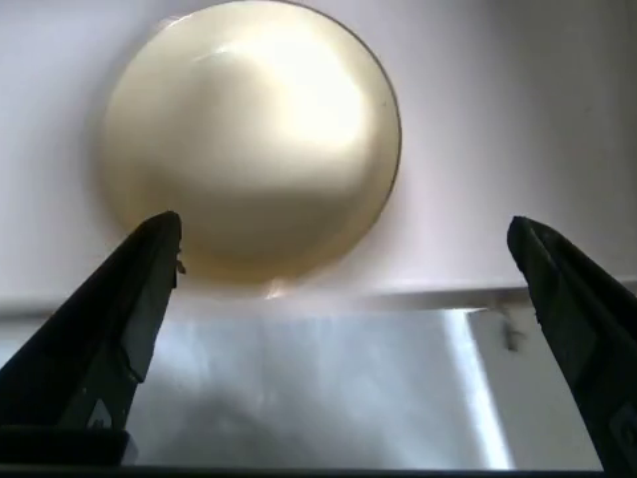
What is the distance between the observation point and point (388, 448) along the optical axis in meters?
0.569

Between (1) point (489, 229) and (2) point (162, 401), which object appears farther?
(2) point (162, 401)

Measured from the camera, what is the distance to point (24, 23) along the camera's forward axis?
0.251 m

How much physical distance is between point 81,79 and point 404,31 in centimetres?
17.7

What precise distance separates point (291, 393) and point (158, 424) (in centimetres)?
18.9

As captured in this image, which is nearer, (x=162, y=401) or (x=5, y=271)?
(x=5, y=271)

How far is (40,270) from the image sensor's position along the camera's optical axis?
218 millimetres

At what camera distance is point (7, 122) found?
23.7 centimetres

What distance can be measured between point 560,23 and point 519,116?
0.051m

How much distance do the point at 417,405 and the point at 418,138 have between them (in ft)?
1.489

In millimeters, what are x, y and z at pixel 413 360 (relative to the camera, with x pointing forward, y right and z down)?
(584, 127, 163)

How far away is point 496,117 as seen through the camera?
0.215 metres

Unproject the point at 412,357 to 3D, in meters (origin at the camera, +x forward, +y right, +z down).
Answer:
(0.585, 0.125, 0.159)

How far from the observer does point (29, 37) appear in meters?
0.248

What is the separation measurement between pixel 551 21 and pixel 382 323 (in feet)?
1.449

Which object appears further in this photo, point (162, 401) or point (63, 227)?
point (162, 401)

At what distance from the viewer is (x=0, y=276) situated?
0.219m

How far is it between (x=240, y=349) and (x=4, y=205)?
0.418 metres

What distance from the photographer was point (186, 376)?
0.603m

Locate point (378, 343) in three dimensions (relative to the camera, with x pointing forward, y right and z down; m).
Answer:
(0.591, 0.082, 0.141)

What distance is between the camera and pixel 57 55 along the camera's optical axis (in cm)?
24.4
